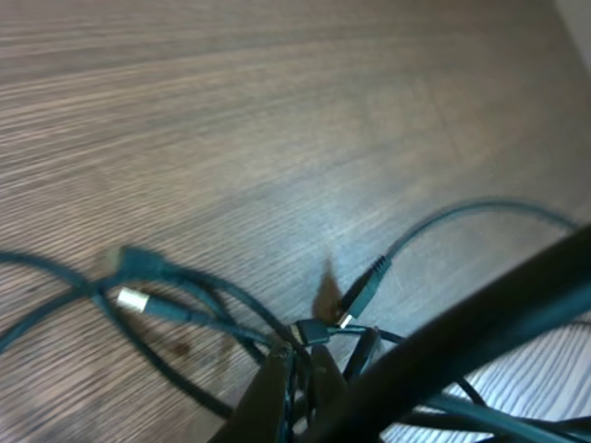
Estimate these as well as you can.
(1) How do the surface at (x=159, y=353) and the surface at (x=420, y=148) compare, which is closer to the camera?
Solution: the surface at (x=159, y=353)
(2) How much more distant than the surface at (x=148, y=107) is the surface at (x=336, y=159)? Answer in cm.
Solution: 6.6 centimeters
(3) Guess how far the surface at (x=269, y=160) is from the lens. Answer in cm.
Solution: 26.3 centimeters
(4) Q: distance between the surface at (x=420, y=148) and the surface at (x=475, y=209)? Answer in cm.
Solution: 8.2 centimeters
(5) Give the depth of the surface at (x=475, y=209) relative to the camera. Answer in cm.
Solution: 37.2 centimeters
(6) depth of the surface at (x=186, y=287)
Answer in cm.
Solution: 21.3 centimeters
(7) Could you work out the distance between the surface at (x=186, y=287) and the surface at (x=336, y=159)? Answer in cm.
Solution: 14.6 centimeters
